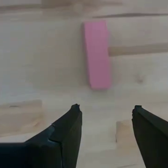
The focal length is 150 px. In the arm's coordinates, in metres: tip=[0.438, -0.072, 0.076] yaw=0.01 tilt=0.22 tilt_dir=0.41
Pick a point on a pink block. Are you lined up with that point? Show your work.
Pink block: at (98, 53)
Spot straight below the gripper: (89, 84)
Gap right in the picture ≈ 0.011 m
Gap up in the picture ≈ 0.037 m
Picture right, in the arm's axes = (cos(yaw), sin(yaw)) = (cos(0.01), sin(0.01)) = (1.000, 0.010)
Picture up, in the arm's axes = (-sin(yaw), cos(yaw)) = (-0.010, 1.000)
Move = gap right × picture right + gap up × picture up = 0.011 × (1.000, 0.010) + 0.037 × (-0.010, 1.000) = (0.011, 0.037) m
Goal = tip + move = (0.438, -0.072) + (0.011, 0.037) = (0.449, -0.035) m
Length of the move = √(0.011² + 0.037²) = 0.039 m
Lined up (within 0.02 m)? 0.039 ≥ 0.02, so no
